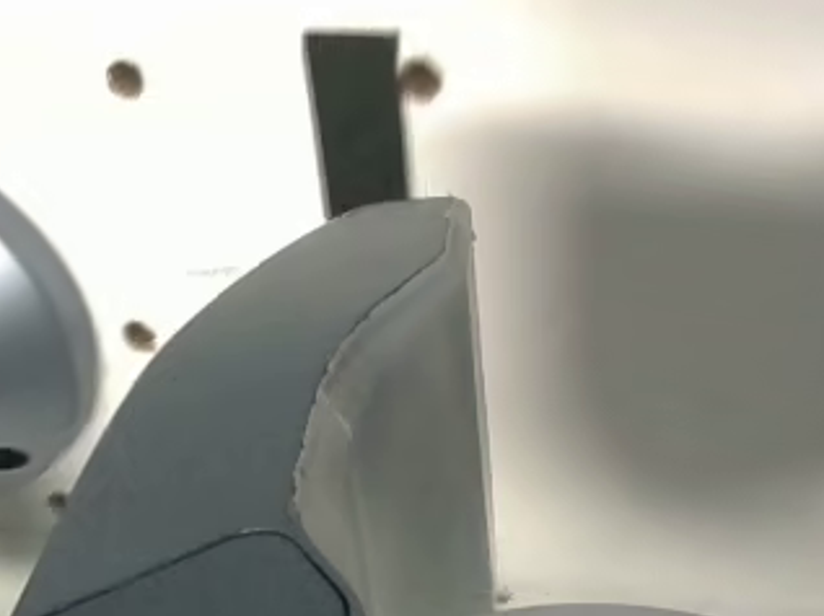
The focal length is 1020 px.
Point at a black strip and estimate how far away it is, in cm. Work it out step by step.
Pixel: (353, 120)
Endpoints: (314, 124), (402, 117)
Size in pixels = √((402 - 314)² + (124 - 117)²) = 88 px
Physical size ≈ 1.9 cm
Distance from the camera = focal length · physical size / size in pixels = 1020 · 1.9 / 88 = 22.0 cm
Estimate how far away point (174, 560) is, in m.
0.073
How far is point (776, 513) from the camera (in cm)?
24.4
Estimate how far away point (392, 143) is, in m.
0.211
